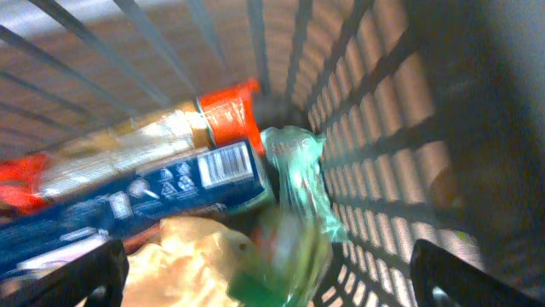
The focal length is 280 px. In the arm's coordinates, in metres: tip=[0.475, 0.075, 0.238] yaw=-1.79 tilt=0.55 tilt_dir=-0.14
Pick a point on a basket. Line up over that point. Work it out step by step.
Basket: at (385, 72)
Going straight down, the gripper lands at: (279, 209)
Offset right in the picture ≈ 0.054 m
Offset up in the picture ≈ 0.079 m
Picture right, in the arm's axes = (cos(yaw), sin(yaw)) = (cos(-1.79), sin(-1.79)) = (-0.217, -0.976)
Picture up, in the arm's axes = (-sin(yaw), cos(yaw)) = (0.976, -0.217)
Move = offset right × picture right + offset up × picture up = 0.054 × (-0.217, -0.976) + 0.079 × (0.976, -0.217) = (0.065, -0.070) m
Goal = tip + move = (0.475, 0.075) + (0.065, -0.070) = (0.540, 0.005) m
Length of the move = √(0.065² + (-0.070)²) = 0.096 m
Lined up already (within 0.02 m)? 0.096 ≥ 0.02, so no
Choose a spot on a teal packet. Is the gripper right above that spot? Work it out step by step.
Teal packet: at (294, 147)
Going straight down, the gripper lands at: (279, 209)
Offset right in the picture ≈ 0.014 m
Offset up in the picture ≈ 0.061 m
Picture right, in the arm's axes = (cos(yaw), sin(yaw)) = (cos(-1.79), sin(-1.79)) = (-0.217, -0.976)
Picture up, in the arm's axes = (-sin(yaw), cos(yaw)) = (0.976, -0.217)
Move = offset right × picture right + offset up × picture up = 0.014 × (-0.217, -0.976) + 0.061 × (0.976, -0.217) = (0.056, -0.027) m
Goal = tip + move = (0.475, 0.075) + (0.056, -0.027) = (0.531, 0.048) m
Length of the move = √(0.056² + (-0.027)²) = 0.062 m
Lined up (within 0.02 m)? 0.062 ≥ 0.02, so no
